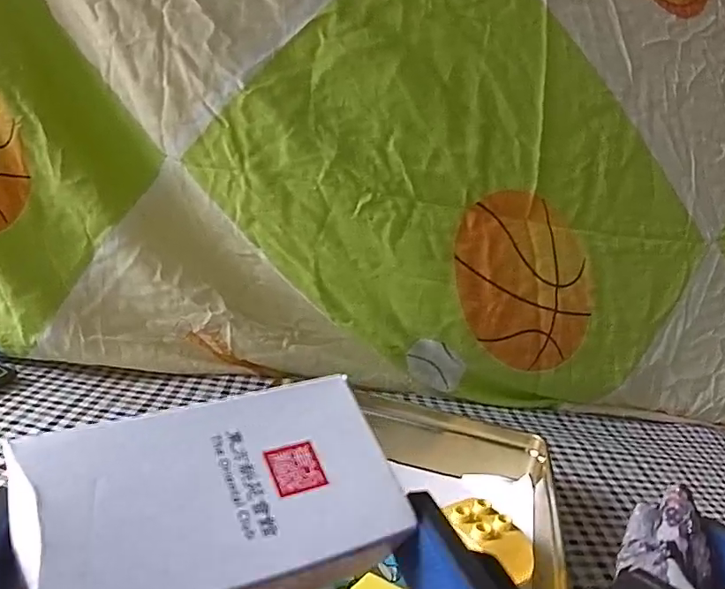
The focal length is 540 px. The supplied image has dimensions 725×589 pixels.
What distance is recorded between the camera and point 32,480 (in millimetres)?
80

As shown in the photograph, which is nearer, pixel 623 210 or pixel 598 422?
pixel 623 210

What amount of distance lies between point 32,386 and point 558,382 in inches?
19.39

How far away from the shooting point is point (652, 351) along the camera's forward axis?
517 mm

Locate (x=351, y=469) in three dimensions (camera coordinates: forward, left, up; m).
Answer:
(0.105, 0.001, -0.035)

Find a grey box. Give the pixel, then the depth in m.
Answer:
[201, 502], 0.090 m

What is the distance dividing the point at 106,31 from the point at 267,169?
0.184 m

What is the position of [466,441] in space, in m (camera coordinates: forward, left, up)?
(0.360, -0.075, -0.098)

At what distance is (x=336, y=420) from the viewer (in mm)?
112

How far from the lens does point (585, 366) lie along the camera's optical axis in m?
0.507

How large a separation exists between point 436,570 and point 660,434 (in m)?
0.546

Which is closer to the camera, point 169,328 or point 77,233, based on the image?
point 77,233

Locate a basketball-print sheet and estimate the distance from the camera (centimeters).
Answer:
(316, 105), 42.0 centimeters

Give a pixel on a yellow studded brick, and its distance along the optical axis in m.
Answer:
(488,529), 0.238 m

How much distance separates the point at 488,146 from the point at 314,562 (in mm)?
416

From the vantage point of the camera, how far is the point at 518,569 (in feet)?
0.719

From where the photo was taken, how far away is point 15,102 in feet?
1.235

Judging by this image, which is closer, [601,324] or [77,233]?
[77,233]

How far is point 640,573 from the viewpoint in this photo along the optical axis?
12.9cm

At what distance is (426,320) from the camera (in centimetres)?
47.7
